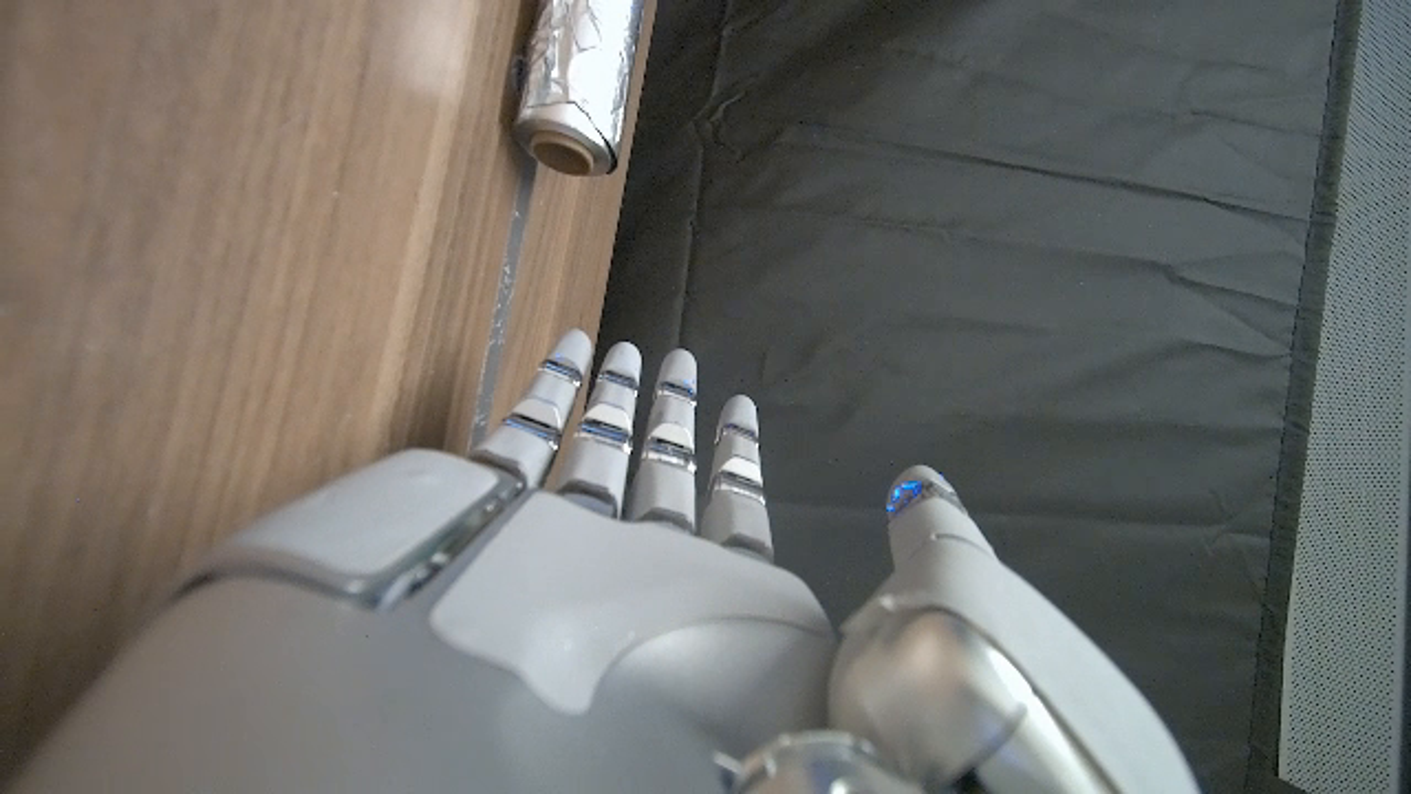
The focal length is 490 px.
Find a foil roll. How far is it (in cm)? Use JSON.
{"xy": [569, 120], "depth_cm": 20.8}
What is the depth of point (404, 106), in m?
0.146
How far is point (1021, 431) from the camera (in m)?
0.547
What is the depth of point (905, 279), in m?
0.540
